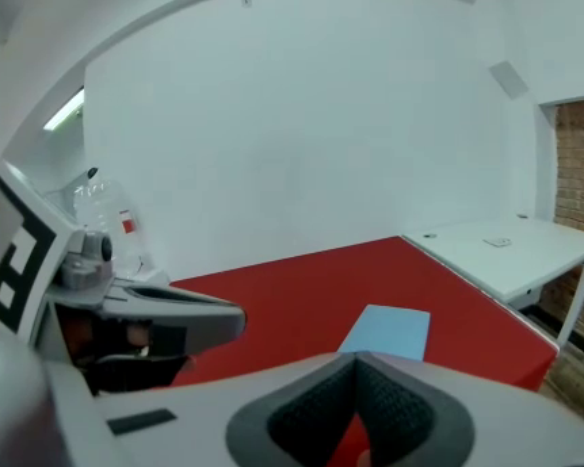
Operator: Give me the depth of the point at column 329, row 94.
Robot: 0.793 m
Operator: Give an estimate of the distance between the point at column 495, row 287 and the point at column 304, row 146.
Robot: 0.853 m
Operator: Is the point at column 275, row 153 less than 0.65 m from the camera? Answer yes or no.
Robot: No
